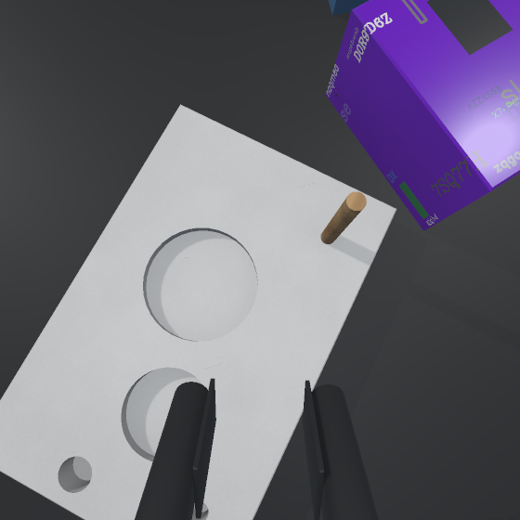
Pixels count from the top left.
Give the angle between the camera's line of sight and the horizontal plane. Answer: about 79 degrees
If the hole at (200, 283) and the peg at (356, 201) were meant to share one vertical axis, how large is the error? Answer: about 5.5 cm
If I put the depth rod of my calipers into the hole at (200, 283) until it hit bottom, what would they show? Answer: about 0.5 cm
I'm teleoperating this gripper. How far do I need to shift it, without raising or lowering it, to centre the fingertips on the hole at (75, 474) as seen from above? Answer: about 7.5 cm
